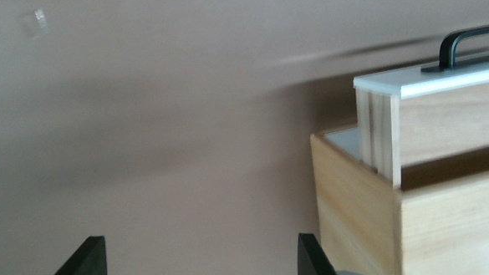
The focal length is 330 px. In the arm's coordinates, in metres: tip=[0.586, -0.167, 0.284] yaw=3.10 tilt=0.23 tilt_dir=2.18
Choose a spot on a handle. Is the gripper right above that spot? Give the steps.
Handle: pixel (447, 53)
Where the gripper would land: (186, 107)
Gap right in the picture ≈ 0.267 m
Gap up in the picture ≈ 0.075 m
Picture right, in the arm's axes = (cos(yaw), sin(yaw)) = (cos(3.10), sin(3.10)) = (-0.999, 0.042)
Picture up, in the arm's axes = (-sin(yaw), cos(yaw)) = (-0.042, -0.999)
Move = gap right × picture right + gap up × picture up = 0.267 × (-0.999, 0.042) + 0.075 × (-0.042, -0.999) = (-0.270, -0.064) m
Target = tip + move = (0.586, -0.167) + (-0.270, -0.064) = (0.316, -0.231) m
Distance to move = √((-0.270)² + (-0.064)²) = 0.277 m
Lined up (within 0.02 m)? 0.277 ≥ 0.02, so no
